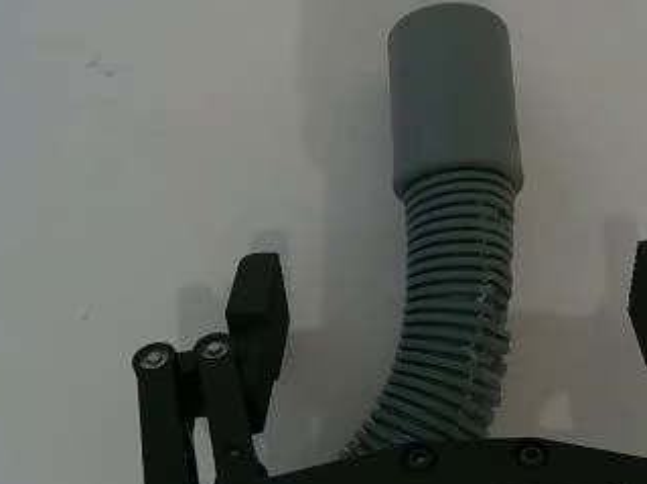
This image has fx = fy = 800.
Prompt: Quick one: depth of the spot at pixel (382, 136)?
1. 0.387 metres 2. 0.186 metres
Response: 2. 0.186 metres

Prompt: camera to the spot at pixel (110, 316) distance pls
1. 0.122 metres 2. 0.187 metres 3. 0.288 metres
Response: 2. 0.187 metres

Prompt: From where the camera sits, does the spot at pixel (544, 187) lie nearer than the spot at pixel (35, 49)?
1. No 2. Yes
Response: 2. Yes

